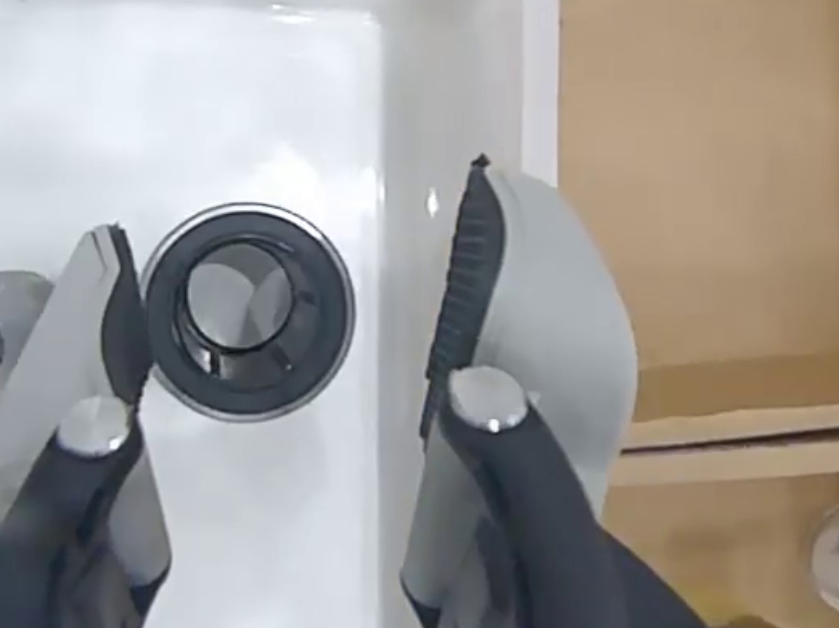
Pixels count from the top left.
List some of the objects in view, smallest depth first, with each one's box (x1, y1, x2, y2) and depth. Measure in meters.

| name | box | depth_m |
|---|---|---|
| small metal part | [447, 366, 529, 432] | 0.090 |
| black ring | [145, 209, 352, 419] | 0.184 |
| small metal part | [141, 204, 355, 422] | 0.187 |

